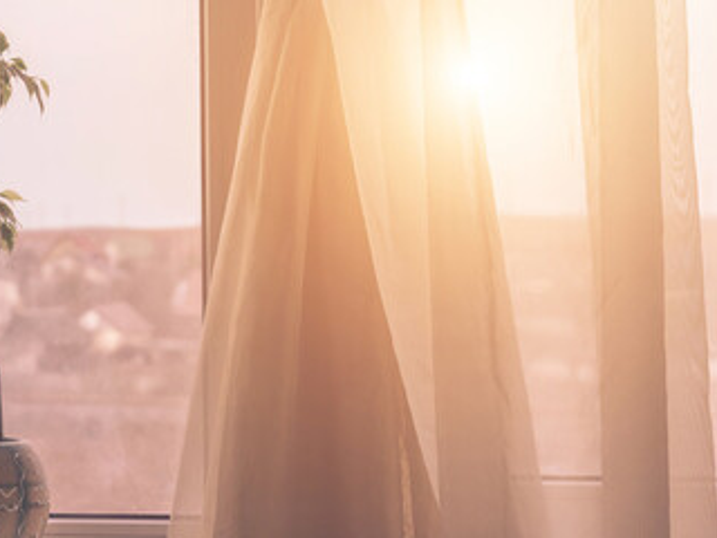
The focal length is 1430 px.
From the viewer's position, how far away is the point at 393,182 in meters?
1.33

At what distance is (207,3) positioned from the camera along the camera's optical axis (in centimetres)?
157

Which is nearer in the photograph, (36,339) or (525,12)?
(525,12)

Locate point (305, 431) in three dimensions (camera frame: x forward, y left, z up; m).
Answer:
(1.40, 0.05, -0.16)

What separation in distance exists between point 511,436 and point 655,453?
131 millimetres

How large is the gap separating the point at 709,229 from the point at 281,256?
15.7 inches

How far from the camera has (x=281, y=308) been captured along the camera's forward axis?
136cm

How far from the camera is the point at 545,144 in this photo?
1354mm

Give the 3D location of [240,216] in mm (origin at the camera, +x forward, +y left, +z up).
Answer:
(1376, 113, 51)

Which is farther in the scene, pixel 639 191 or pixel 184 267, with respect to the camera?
pixel 184 267

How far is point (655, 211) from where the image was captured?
128 centimetres

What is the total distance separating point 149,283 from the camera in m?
1.69

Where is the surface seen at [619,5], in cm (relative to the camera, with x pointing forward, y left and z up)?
(131, -24, 24)

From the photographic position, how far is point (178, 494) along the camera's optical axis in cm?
139

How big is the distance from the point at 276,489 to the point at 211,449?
0.07 meters

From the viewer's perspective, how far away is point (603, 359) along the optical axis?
128 centimetres

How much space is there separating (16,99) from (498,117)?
24.8 inches

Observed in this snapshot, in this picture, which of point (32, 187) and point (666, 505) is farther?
point (32, 187)

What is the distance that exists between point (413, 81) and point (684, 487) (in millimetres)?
446

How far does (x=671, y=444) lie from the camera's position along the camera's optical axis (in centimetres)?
128

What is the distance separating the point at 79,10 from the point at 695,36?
743mm
